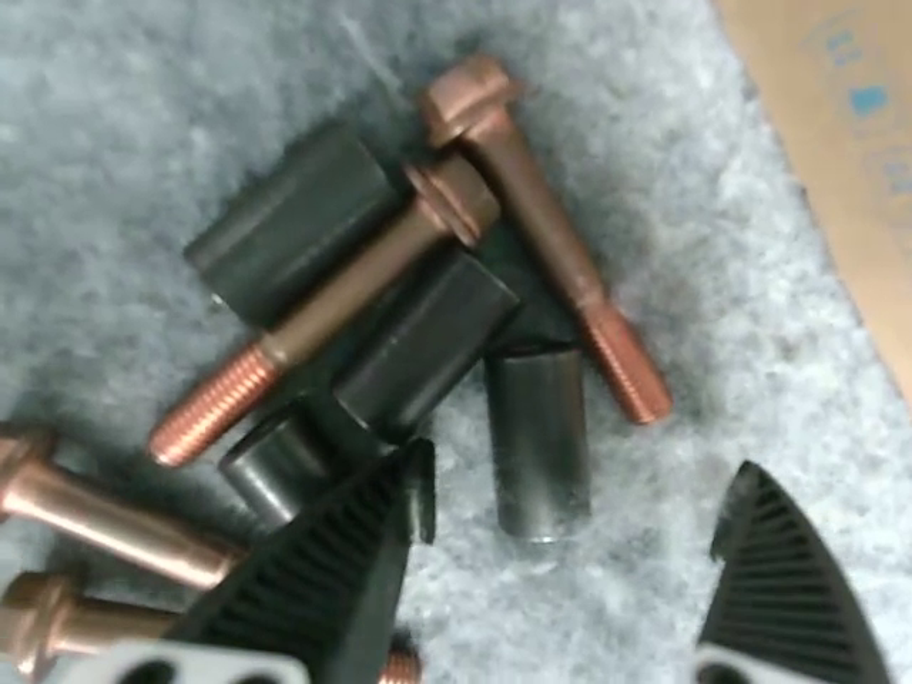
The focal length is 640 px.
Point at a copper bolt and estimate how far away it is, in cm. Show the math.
Location: (453, 203)
Edges: (163, 420), (481, 177)
Size in pixels = sqrt((481 - 163)^2 + (420 - 177)^2) = 400 px
True size ≈ 6.9 cm
Depth = focal length * true size / size in pixels = 640 * 6.9 / 400 = 11.0 cm
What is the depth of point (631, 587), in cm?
13.2
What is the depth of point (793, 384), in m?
0.13
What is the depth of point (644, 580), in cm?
13.2
